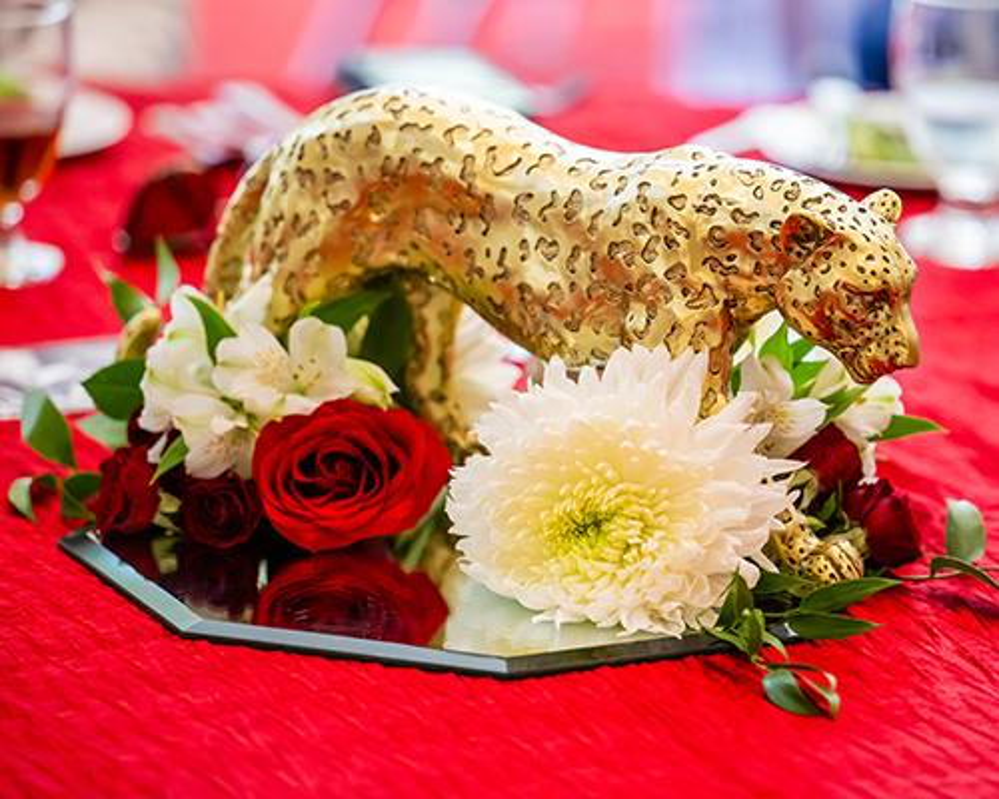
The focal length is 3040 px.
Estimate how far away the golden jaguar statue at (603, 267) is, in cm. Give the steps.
Edges: (218, 222), (913, 365)
True size ~ 25.9 cm
Apparent size = sqrt((913 - 218)**2 + (365 - 222)**2) = 710 px
Distance from the camera = focal length * true size / apparent size = 3040 * 25.9 / 710 = 110.9 cm
